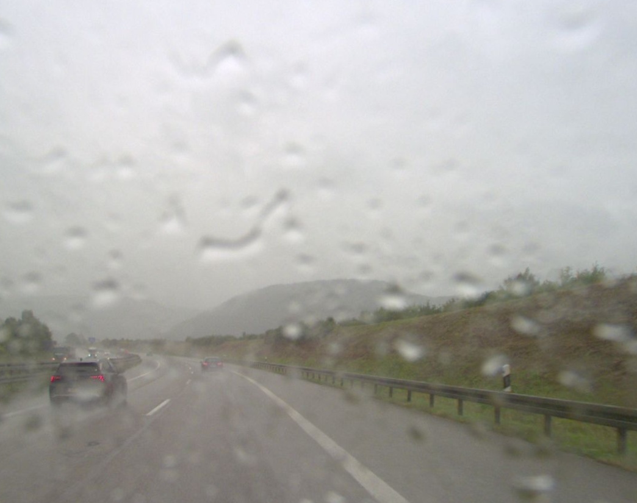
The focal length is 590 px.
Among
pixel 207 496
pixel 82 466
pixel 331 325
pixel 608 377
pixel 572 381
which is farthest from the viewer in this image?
pixel 331 325

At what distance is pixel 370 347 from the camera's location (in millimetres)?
48541

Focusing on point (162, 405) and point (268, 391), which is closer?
point (162, 405)

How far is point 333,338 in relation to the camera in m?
68.0

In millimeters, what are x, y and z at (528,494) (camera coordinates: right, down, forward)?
(2159, 2545, 6367)

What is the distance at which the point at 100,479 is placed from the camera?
6.75 m

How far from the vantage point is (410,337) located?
42051 mm

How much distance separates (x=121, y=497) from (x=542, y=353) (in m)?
19.9

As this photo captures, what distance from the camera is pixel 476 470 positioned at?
7.87 meters

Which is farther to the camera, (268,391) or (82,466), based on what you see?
(268,391)

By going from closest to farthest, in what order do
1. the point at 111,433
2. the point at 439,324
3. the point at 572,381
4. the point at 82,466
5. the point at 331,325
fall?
the point at 82,466, the point at 111,433, the point at 572,381, the point at 439,324, the point at 331,325

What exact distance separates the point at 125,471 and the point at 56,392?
8.71 metres

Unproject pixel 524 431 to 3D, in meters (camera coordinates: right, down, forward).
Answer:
(3.80, 3.41, 11.63)

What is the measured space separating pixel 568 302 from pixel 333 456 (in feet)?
73.4

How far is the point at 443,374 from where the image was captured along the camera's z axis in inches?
1076

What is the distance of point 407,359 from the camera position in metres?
34.3

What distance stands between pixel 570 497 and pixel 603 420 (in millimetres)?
3720

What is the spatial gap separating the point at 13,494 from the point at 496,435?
840 cm

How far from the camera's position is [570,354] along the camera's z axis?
2128cm

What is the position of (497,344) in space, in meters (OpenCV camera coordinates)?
(7.61, 4.15, 27.51)

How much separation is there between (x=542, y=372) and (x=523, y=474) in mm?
13960

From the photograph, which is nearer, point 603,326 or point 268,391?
point 603,326

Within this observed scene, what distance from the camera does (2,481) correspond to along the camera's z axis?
255 inches
